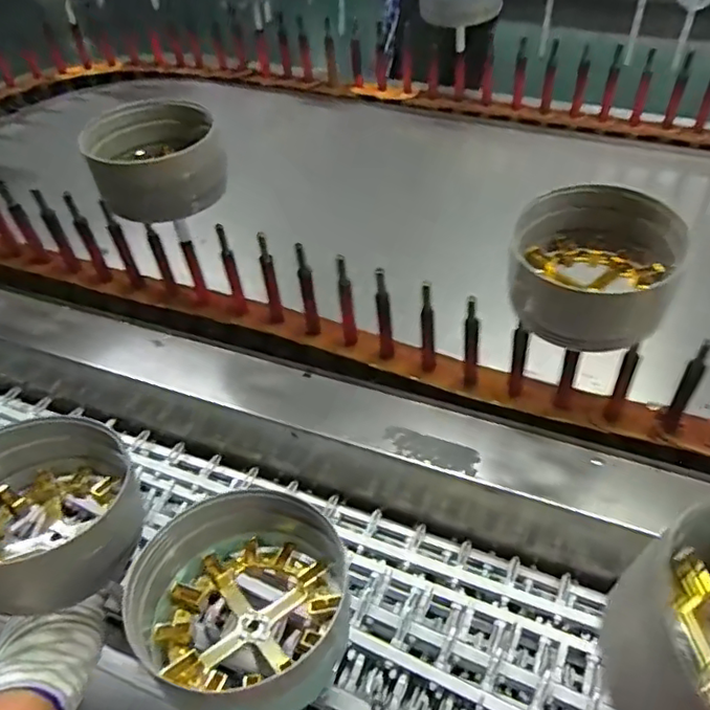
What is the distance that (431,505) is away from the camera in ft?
2.452

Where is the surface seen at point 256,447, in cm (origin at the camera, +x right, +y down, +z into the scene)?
(-13.0, 12.5, 82.2)

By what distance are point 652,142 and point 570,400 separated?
630 mm

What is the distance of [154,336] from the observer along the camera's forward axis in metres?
0.858

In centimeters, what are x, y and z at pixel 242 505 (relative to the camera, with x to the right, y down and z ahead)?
(-8.0, 10.8, 44.0)

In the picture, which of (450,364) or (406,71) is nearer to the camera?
(450,364)

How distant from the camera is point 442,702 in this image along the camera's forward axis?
57.4cm

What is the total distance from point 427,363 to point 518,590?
0.872 feet

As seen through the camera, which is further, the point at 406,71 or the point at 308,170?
the point at 308,170

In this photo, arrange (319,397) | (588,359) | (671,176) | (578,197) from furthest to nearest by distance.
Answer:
(671,176), (319,397), (588,359), (578,197)

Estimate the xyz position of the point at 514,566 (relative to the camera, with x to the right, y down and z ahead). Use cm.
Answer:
(17.6, 23.2, 65.4)

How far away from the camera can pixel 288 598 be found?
0.440m

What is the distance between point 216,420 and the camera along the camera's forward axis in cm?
83.6

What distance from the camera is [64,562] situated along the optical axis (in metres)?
0.428

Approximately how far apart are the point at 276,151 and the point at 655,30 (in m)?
1.403

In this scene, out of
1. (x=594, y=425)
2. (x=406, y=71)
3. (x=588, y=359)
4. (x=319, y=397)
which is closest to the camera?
(x=594, y=425)

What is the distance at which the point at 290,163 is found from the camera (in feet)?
4.637

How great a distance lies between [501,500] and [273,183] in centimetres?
98.0

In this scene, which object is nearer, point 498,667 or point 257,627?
point 257,627

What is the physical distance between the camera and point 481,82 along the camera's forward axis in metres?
1.123

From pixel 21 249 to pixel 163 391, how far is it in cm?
28.9

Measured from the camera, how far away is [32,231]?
2.817ft

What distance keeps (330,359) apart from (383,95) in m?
0.661
